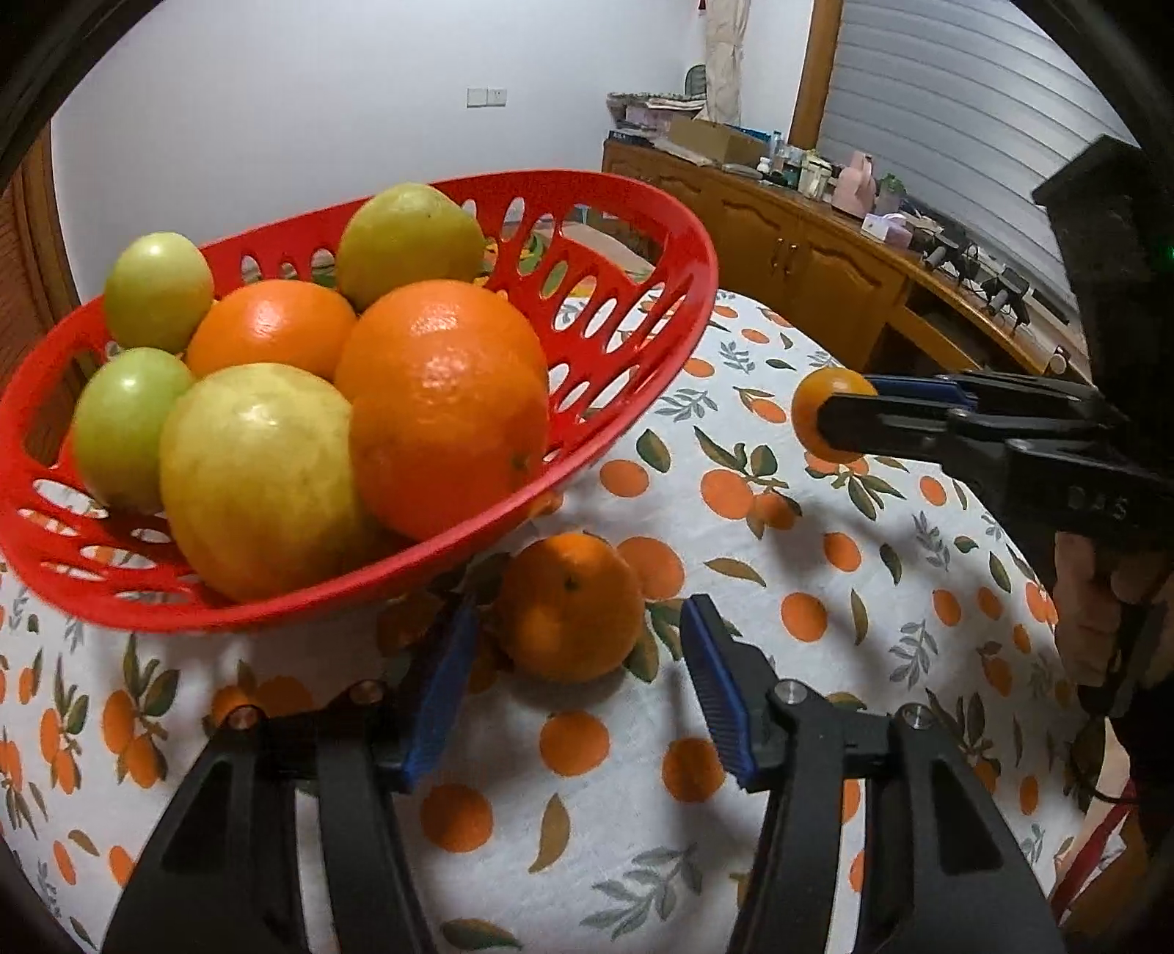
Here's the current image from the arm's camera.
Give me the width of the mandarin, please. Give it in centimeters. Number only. 4.2
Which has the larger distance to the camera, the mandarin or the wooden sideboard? wooden sideboard
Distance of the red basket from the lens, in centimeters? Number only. 11.6
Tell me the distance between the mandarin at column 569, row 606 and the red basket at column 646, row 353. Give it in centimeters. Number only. 6.9
